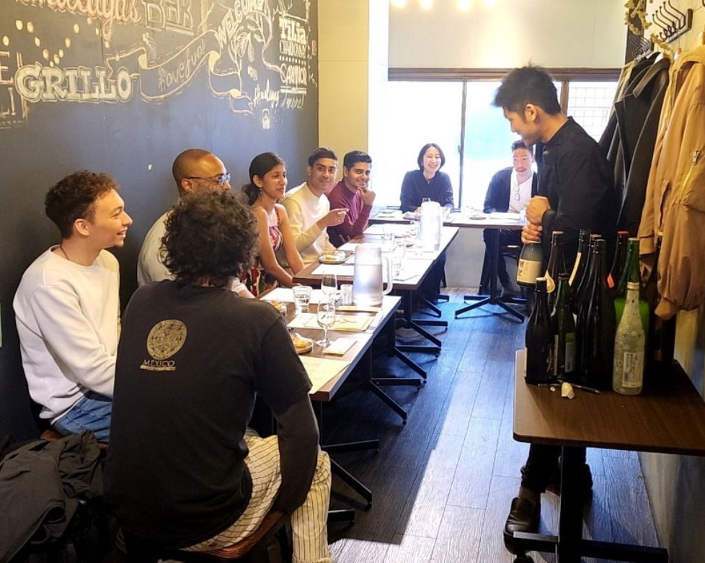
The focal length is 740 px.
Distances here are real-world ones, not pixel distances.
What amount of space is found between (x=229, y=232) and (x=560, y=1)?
542 centimetres

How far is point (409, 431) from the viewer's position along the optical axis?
365 centimetres

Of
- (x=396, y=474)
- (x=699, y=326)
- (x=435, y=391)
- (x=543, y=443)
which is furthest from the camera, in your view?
(x=435, y=391)

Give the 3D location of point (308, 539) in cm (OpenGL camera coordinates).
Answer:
(-12, -69, -198)

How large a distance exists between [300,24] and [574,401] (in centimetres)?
421

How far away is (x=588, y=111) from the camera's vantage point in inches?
262

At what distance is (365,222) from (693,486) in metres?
3.40

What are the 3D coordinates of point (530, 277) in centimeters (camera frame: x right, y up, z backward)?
(58, 1, -241)

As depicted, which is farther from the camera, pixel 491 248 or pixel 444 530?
pixel 491 248

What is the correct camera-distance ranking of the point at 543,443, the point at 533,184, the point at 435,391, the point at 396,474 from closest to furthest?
the point at 543,443 → the point at 396,474 → the point at 435,391 → the point at 533,184

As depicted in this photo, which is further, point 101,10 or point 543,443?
point 101,10

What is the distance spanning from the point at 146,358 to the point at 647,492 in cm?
220

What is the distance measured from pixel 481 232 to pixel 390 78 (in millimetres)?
1663

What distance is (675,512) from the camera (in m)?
2.36

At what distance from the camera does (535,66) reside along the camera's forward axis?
8.70ft

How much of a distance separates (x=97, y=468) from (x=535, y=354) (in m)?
1.26

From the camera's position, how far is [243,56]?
4451 millimetres

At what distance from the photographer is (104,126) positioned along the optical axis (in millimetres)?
3024

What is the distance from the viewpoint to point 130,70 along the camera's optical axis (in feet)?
10.5

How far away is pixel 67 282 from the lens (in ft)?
7.57

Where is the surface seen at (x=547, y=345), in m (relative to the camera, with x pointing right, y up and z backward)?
(0.55, -0.18, -2.08)

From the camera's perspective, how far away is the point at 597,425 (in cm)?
185
